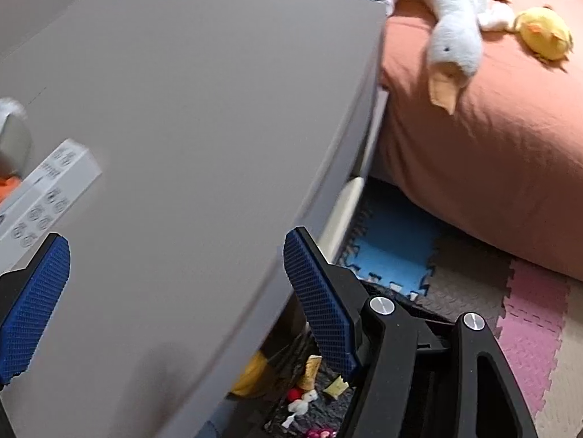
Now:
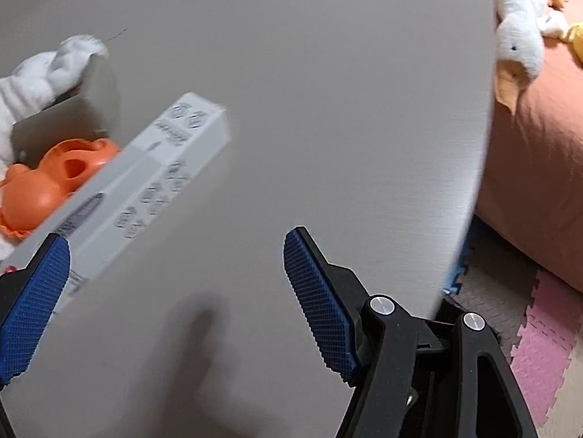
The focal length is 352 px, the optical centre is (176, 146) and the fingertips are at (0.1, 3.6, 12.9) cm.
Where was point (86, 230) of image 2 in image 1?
out of view
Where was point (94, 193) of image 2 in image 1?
out of view
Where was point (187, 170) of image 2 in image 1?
[64, 196]
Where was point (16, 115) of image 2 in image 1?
out of view
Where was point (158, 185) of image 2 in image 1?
[40, 208]
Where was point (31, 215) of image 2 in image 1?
out of view
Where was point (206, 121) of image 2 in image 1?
[74, 159]
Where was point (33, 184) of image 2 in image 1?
out of view
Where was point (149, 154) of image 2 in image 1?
[35, 186]
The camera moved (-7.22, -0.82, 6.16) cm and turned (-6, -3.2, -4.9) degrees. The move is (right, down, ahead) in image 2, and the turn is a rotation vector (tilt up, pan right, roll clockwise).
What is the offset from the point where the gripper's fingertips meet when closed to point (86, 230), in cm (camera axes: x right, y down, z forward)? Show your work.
In image 1: out of view, so can't triangulate
Depth ≈ 15.1 cm
Right of the camera ≈ -4.0 cm
Down from the camera ≈ 3.8 cm
From the fingertips = (right, down, depth) - fingertips = (-4.0, 3.8, 15.1) - (0.1, 3.6, 12.9) = (-4.1, 0.2, 2.2) cm
Would closing now pinch that exact spot? no
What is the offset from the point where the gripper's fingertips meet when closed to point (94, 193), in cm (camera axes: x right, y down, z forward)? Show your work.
In image 1: out of view, so can't triangulate
Depth ≈ 16.3 cm
Right of the camera = (x - centre x) · depth / focal length = (94 - 176) · 16.3 / 352 = -3.8 cm
Down from the camera = (y - centre y) · depth / focal length = (193 - 146) · 16.3 / 352 = 2.2 cm
From the fingertips = (right, down, depth) - fingertips = (-3.8, 2.2, 16.3) - (0.1, 3.6, 12.9) = (-3.9, -1.4, 3.4) cm
Would closing now pinch that exact spot? no
